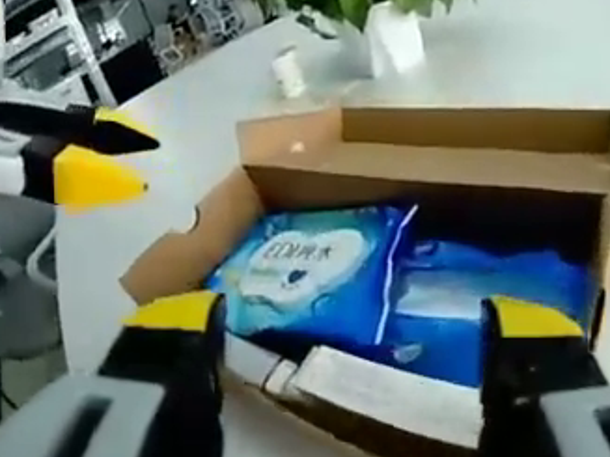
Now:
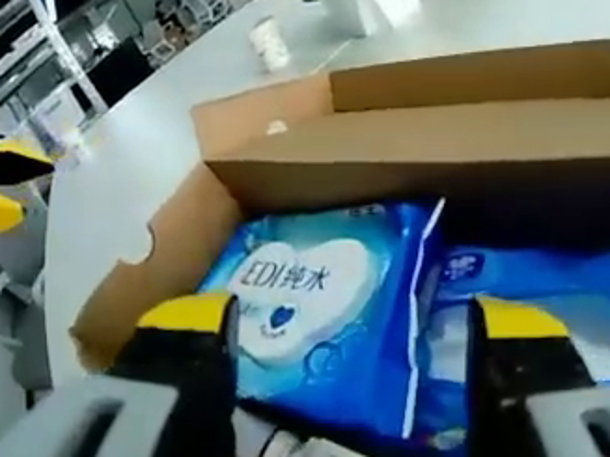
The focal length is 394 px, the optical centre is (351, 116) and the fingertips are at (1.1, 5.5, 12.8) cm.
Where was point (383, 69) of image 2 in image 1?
[385, 112]
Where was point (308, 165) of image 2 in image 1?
[323, 174]
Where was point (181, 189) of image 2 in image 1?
[223, 183]
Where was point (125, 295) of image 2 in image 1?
[171, 258]
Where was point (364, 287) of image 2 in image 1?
[358, 258]
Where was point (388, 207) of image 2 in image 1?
[378, 208]
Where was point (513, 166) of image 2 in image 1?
[469, 189]
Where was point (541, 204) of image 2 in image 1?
[482, 214]
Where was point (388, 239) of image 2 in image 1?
[377, 229]
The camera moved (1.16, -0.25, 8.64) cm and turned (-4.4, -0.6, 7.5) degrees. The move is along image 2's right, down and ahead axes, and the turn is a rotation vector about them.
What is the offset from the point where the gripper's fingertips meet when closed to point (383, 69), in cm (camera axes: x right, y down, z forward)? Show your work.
Match in image 1: (385, 112)
Lens distortion: small
Without the rotation = (385, 112) rotated by (4.4, 0.6, -7.5) degrees = (386, 77)
Shift in y = 77 - 69 = 8 px, too small to triangulate
Estimated depth ~ 33.7 cm
Right of the camera = (x - centre x) * depth / focal length = (383 - 351) * 33.7 / 394 = 2.7 cm
Down from the camera = (y - centre y) * depth / focal length = (69 - 116) * 33.7 / 394 = -4.0 cm
From the fingertips = (right, down, depth) - fingertips = (2.7, -4.0, 33.7) - (1.1, 5.5, 12.8) = (1.6, -9.5, 20.9) cm
Between the fingers? no
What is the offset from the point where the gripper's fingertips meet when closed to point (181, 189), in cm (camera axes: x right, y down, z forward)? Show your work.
Match in image 1: (223, 183)
Lens distortion: too large to triangulate
Estimated depth ~ 23.8 cm
Right of the camera ~ -11.1 cm
Down from the camera ~ 4.8 cm
From the fingertips = (right, down, depth) - fingertips = (-11.1, 4.8, 23.8) - (1.1, 5.5, 12.8) = (-12.2, -0.7, 11.0) cm
Between the fingers? no
